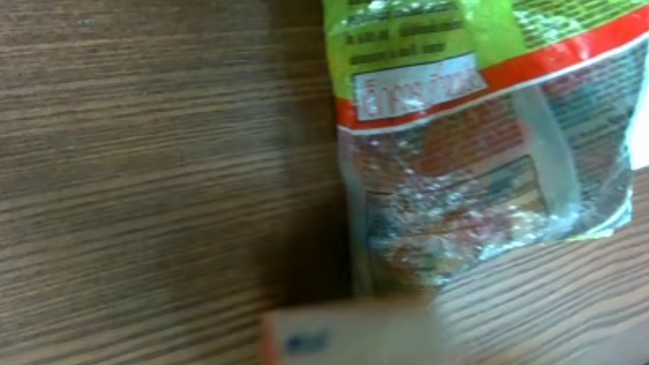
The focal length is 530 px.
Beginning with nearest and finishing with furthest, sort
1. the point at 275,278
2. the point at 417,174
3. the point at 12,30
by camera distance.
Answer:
1. the point at 12,30
2. the point at 417,174
3. the point at 275,278

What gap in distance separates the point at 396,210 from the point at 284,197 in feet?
0.11

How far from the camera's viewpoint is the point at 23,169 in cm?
11.3

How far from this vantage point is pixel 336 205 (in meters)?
0.17

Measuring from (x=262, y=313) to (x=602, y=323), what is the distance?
279 millimetres

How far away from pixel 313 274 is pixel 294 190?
0.04 metres

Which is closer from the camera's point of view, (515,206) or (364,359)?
(364,359)

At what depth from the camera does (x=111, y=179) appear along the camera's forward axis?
125 mm

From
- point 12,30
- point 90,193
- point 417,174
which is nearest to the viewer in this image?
point 12,30

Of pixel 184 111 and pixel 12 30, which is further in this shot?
pixel 184 111

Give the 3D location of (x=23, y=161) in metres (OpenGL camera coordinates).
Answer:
(-0.067, 0.005, -0.112)

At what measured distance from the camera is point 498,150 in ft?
0.52

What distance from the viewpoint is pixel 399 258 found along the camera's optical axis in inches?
6.35

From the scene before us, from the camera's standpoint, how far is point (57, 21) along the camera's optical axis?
0.347ft

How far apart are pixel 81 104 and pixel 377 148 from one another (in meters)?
0.07

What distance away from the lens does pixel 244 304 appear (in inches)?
6.57

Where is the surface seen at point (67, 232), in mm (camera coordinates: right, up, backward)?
(-63, -12, -124)

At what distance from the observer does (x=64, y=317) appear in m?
0.13

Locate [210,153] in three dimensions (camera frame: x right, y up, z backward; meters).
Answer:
(-0.030, 0.008, -0.138)

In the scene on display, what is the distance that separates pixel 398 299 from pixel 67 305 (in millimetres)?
94

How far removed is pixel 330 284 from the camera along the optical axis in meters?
0.19

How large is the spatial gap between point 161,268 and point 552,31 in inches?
5.38

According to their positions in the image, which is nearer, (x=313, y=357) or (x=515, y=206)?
(x=313, y=357)
